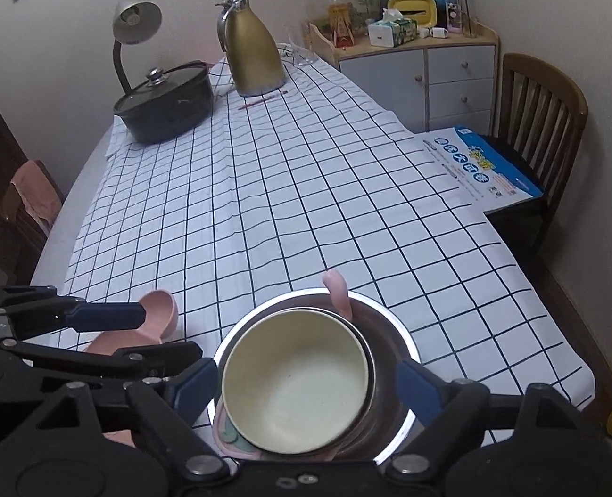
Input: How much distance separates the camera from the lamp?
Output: 28.7 inches, roughly.
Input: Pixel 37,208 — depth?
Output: Approximately 42.3 inches.
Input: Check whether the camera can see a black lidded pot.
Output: yes
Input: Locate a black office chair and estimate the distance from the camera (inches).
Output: I can't tell, because I don't see any black office chair.
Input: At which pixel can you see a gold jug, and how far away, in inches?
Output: 249,50, 31.2 inches
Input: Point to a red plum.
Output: I don't see a red plum.
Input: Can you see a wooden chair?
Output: yes
